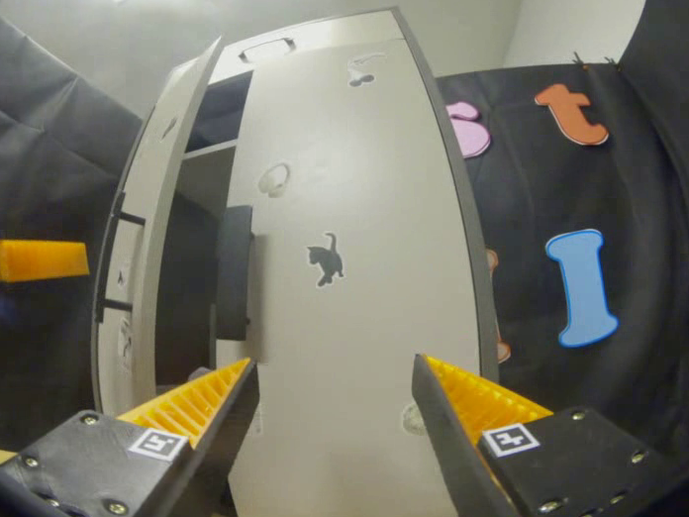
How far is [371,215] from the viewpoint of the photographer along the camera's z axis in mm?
291

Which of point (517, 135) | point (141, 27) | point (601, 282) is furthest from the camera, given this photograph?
point (141, 27)

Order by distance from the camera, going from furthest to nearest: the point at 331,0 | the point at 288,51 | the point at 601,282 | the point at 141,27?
the point at 331,0, the point at 141,27, the point at 601,282, the point at 288,51

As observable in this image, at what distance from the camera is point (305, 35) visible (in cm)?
43.3

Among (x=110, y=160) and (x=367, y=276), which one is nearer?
(x=367, y=276)

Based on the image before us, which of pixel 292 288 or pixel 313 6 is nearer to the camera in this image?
pixel 292 288

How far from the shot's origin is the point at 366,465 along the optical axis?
218 millimetres

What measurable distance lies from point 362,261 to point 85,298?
2.460 feet

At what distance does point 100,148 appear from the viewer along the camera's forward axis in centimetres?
73.9

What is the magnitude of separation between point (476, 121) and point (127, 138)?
1165mm

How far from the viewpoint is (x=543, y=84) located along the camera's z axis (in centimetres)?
69.2

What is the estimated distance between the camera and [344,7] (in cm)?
123.8

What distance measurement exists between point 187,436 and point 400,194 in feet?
0.890

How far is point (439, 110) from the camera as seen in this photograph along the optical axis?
0.308m

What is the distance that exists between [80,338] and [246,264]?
0.679m

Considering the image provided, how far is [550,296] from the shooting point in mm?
602

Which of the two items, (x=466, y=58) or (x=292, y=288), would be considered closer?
(x=292, y=288)

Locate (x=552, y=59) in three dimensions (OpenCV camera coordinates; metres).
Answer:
(1.162, -1.172, 1.101)

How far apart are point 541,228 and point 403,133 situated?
1.748 feet

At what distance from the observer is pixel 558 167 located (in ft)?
2.126

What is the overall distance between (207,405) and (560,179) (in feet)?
2.805

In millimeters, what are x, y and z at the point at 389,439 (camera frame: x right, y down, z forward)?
(38, 173, 223)

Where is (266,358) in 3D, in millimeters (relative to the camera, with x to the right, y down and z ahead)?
(-70, 106, 274)
